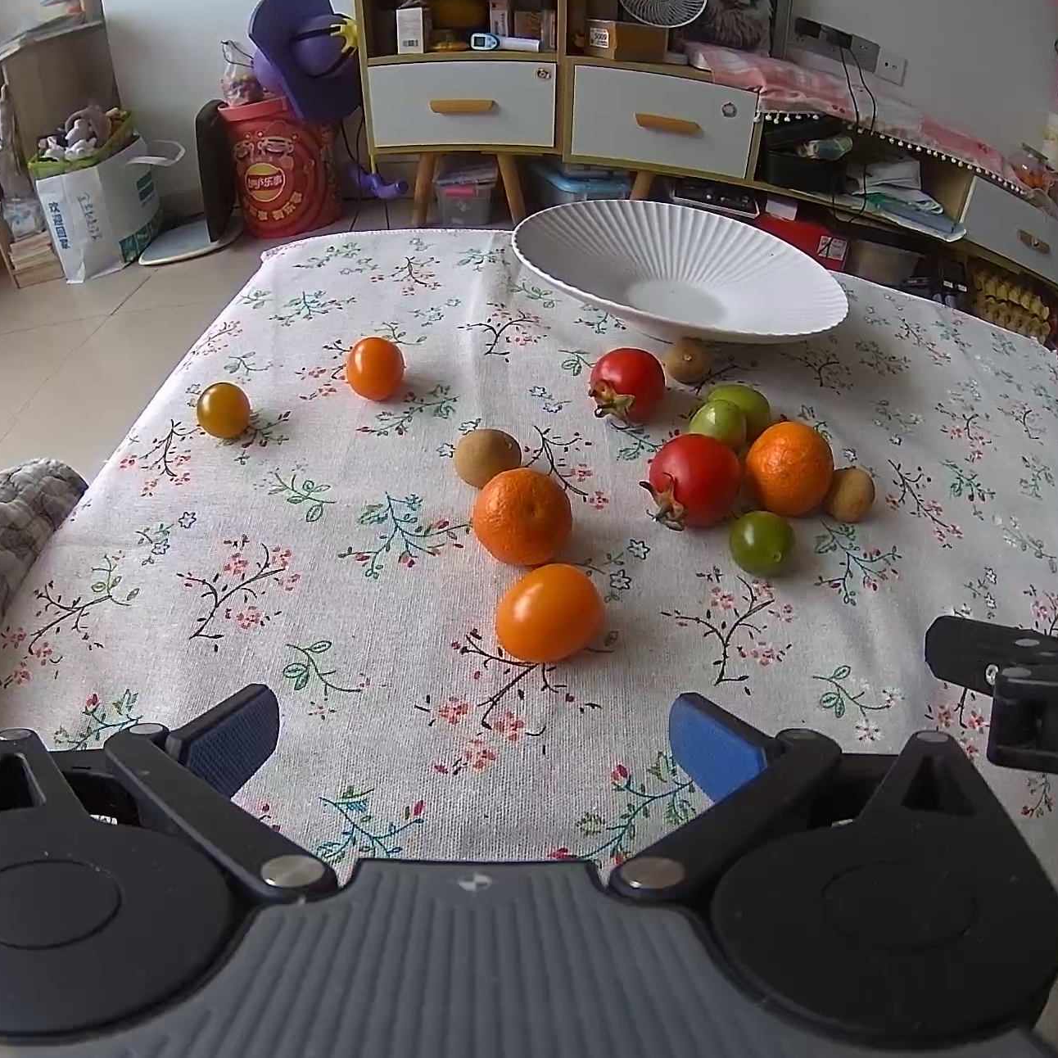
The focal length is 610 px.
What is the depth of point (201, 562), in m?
0.234
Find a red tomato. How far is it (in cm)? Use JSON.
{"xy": [694, 476], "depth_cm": 22.1}
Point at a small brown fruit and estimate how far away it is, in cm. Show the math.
Position in the image: (485, 453)
Endpoints: (455, 471), (514, 438)
Size in pixels = sqrt((514 - 455)**2 + (471 - 438)**2) = 68 px
Real size ~ 2.8 cm
Distance = focal length * real size / size in pixels = 610 * 2.8 / 68 = 25.1 cm
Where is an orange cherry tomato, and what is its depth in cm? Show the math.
Position in the image: (553, 612)
Endpoints: (500, 642), (594, 587)
Size in pixels = sqrt((594 - 500)**2 + (642 - 587)**2) = 109 px
Real size ~ 3.5 cm
Distance = focal length * real size / size in pixels = 610 * 3.5 / 109 = 19.6 cm
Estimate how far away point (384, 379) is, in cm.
28.3
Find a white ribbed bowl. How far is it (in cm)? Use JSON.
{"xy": [671, 269], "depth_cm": 35.9}
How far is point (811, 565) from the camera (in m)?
0.224
